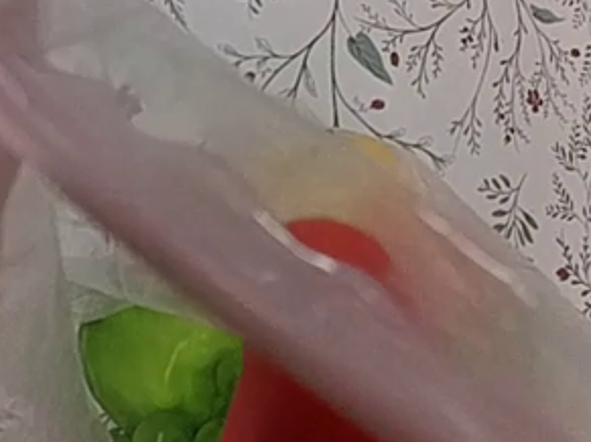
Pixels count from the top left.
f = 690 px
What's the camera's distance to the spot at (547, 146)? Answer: approx. 403 mm
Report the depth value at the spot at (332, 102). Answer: approx. 344 mm
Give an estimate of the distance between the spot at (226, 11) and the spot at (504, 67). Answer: approx. 176 mm
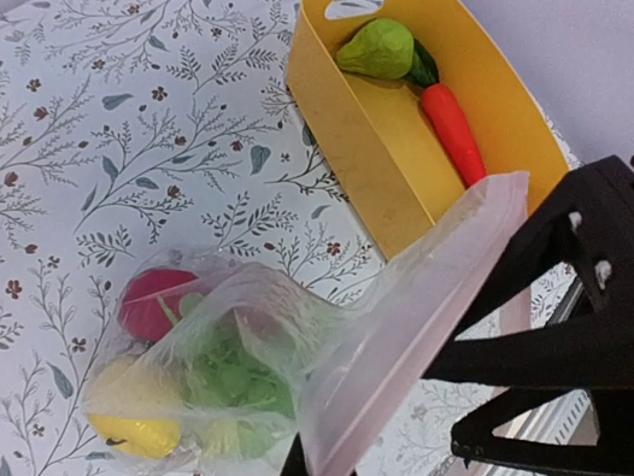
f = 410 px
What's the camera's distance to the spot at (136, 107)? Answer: approx. 369 mm
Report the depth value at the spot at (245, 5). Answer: approx. 444 mm
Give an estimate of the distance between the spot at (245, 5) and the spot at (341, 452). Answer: approx. 501 mm
